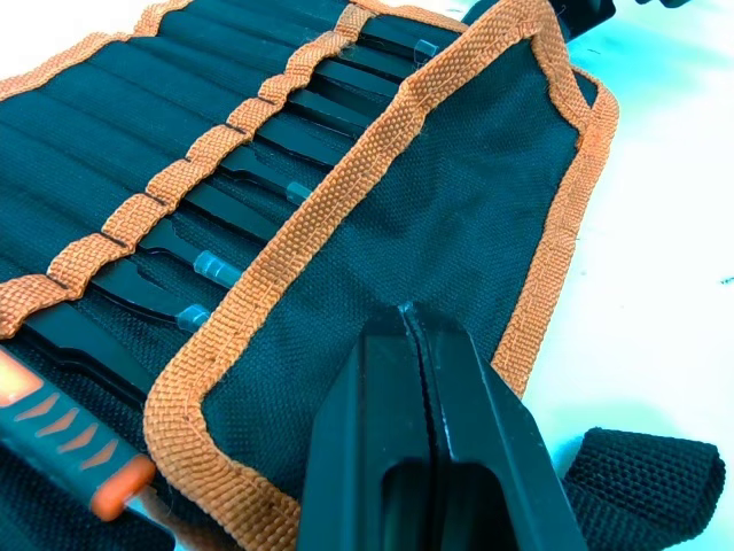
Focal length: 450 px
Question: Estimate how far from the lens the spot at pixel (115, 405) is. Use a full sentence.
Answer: Seen from the camera, the spot at pixel (115, 405) lies at a depth of 8.6 centimeters.

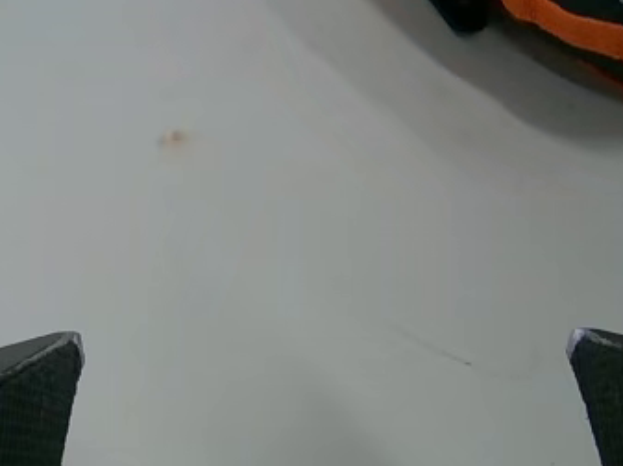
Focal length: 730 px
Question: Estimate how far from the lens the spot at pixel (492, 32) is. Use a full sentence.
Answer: Seen from the camera, the spot at pixel (492, 32) lies at a depth of 26.0 centimeters.

